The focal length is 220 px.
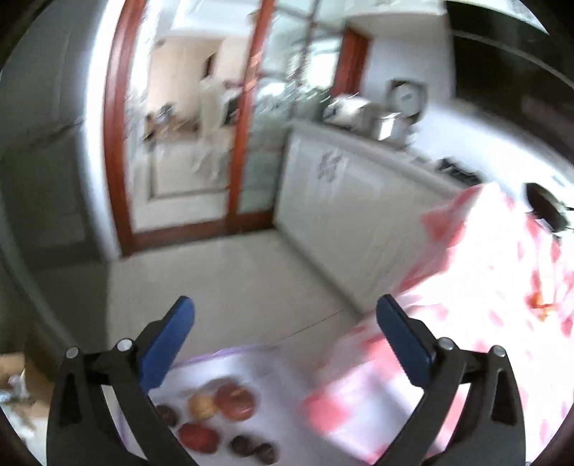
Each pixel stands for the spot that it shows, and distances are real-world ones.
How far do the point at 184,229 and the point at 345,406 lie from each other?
1491mm

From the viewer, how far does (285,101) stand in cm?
125.8

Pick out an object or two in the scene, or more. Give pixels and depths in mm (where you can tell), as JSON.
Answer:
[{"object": "red fruit", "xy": [199, 436]}, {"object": "wood-framed glass door", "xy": [244, 125]}, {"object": "big red apple", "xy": [235, 402], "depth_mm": 239}, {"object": "pink-and-white checked cloth", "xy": [466, 305], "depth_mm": 242}, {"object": "striped yellow fruit", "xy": [203, 405], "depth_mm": 233}, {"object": "tiled floor", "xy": [215, 280], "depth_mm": 1122}]

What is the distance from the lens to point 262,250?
1.408 metres

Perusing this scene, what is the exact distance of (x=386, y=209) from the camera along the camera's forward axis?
0.812m

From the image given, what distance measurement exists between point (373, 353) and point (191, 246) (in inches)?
52.42

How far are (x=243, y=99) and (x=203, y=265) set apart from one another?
3.285 ft

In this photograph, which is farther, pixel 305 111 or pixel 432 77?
pixel 305 111

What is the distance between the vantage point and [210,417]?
0.243 m

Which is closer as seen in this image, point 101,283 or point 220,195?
point 101,283

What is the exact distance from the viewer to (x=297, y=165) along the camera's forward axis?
1.279 meters

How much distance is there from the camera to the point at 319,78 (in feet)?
4.121

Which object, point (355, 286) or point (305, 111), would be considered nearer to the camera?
point (355, 286)

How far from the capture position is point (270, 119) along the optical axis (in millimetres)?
1284

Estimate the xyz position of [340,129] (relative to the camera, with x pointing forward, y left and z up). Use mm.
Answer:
(1045, -281, 559)

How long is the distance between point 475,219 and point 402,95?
112.7 centimetres

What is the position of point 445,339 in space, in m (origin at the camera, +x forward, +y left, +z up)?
(0.063, -0.062, -0.040)

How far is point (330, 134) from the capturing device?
98.4cm
